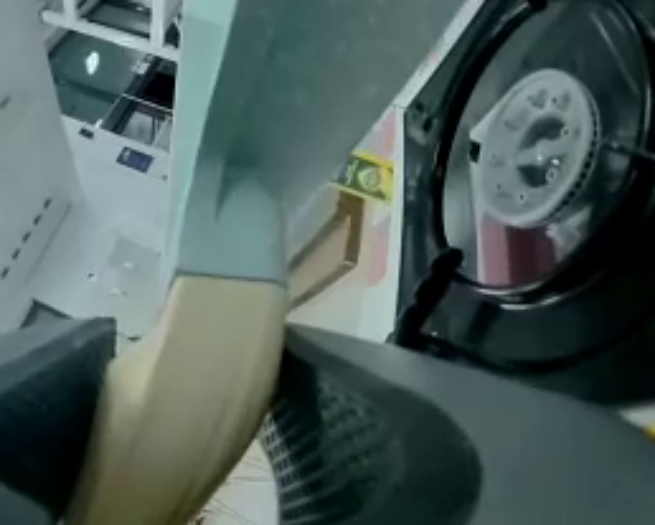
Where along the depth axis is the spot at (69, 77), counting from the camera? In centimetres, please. 445.0 centimetres, roughly.
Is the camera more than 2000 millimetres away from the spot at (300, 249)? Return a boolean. true
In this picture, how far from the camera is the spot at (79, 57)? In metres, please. About 4.554 metres from the camera.
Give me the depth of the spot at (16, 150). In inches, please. I'd estimate 101.7 inches.
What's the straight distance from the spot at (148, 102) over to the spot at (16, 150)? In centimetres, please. Looks like 267.8 centimetres.
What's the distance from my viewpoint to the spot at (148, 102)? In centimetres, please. About 484.3 centimetres from the camera.
